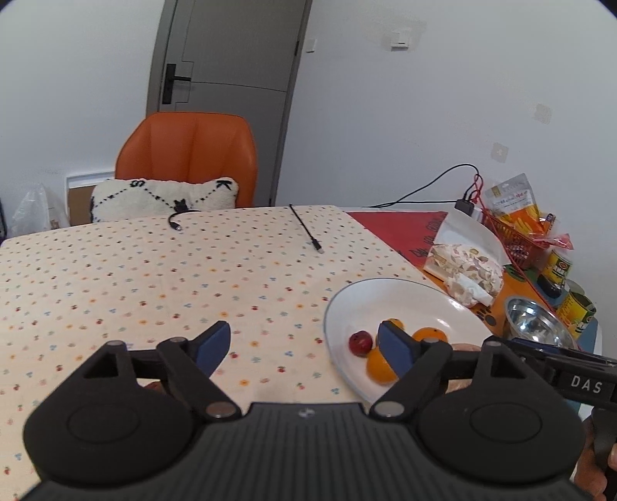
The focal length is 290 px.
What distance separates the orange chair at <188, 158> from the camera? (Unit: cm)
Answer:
84.6
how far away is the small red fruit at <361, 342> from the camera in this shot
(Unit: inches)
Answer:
10.2
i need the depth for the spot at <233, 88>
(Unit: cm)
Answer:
141.7
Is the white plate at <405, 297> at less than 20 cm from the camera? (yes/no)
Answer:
No.
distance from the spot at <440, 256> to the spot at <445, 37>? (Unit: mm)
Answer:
887
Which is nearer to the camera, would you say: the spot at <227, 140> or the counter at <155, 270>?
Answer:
counter at <155, 270>
